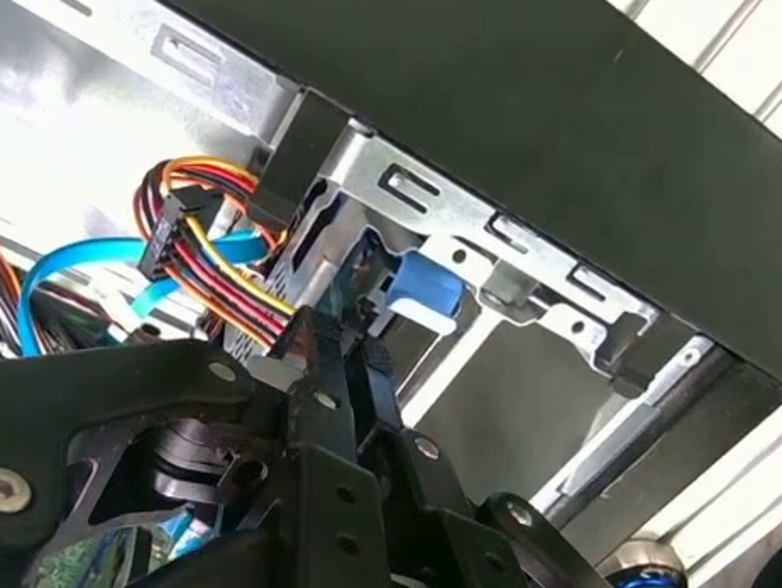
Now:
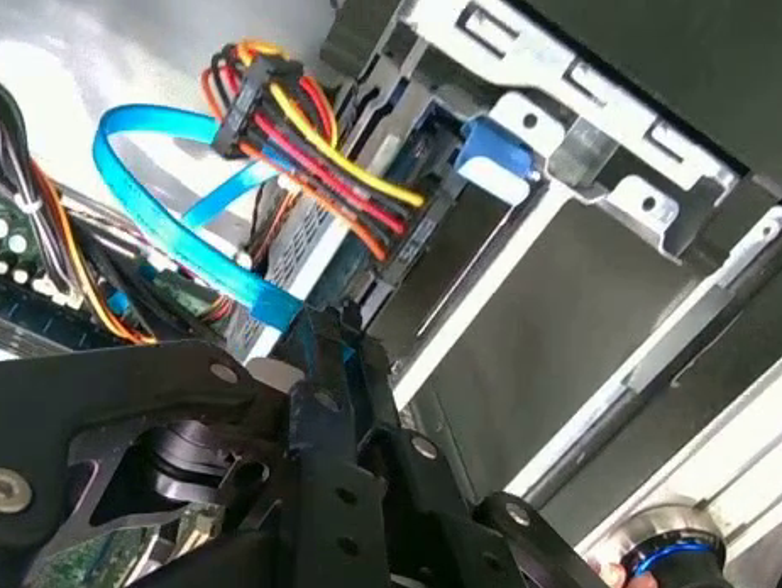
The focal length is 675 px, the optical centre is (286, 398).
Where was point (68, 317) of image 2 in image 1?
hidden
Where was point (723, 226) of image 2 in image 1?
[646, 354]
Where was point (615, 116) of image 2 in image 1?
[537, 260]
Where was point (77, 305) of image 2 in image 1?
hidden
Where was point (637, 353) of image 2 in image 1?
[570, 463]
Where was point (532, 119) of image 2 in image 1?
[461, 254]
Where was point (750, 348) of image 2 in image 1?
[676, 463]
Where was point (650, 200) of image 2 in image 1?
[579, 324]
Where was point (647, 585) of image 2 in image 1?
out of view
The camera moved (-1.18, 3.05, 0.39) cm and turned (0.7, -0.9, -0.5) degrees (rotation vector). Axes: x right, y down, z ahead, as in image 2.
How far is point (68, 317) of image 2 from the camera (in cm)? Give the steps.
In image 1: hidden, so can't triangulate
Estimated depth ≈ 30.8 cm
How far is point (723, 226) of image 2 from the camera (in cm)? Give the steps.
In image 1: (646, 354)
Lens distortion: small
Corrected for the turn = (646, 354) rotated by (-0.7, 0.9, 0.5) degrees = (660, 365)
Parallax in y = 365 - 226 = 139 px
Pixels from centre = 365 - 398 = -33 px
Depth = (focal length × move down - pixels from centre × move ahead) / parallax = (675 × 3.05 - (-33) × 0.39) / 139 = (2058.75 - (-12.87)) / 139 = 2071.62 / 139 = 14.9 cm
